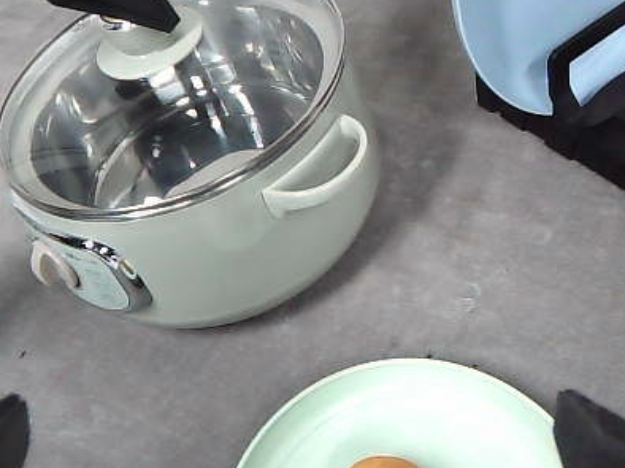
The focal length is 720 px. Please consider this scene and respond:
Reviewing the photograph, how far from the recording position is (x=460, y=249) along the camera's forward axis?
1.618 feet

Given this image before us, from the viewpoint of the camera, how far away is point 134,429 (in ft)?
1.521

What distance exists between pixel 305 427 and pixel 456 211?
193 millimetres

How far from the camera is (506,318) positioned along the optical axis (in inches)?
17.85

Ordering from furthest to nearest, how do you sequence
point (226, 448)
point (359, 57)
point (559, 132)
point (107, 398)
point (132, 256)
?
point (359, 57) → point (559, 132) → point (107, 398) → point (226, 448) → point (132, 256)

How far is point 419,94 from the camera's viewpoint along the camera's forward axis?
1.977 feet

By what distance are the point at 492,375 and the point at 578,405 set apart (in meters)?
0.327

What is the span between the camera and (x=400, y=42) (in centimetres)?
65.3

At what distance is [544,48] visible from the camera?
52.1cm

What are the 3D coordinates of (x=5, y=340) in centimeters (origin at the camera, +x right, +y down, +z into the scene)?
(-23.3, 8.1, 53.9)

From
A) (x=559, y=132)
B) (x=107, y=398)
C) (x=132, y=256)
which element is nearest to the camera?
(x=132, y=256)

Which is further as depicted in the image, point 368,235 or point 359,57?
point 359,57

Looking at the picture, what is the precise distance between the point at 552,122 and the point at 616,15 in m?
0.080

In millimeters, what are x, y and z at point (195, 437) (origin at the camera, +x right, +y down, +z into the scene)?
(-74, 128, 449)

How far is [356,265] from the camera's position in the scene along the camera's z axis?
0.506 m

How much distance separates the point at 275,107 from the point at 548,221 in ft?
0.694

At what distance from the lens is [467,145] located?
554 mm

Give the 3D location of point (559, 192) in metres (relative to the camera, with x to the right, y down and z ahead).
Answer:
(0.171, -0.029, 0.505)

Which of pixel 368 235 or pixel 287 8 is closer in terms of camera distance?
pixel 287 8

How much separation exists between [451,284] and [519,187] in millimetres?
94

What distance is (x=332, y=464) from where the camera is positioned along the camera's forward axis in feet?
1.346

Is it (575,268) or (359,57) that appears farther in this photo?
(359,57)

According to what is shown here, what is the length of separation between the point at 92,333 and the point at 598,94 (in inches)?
15.89
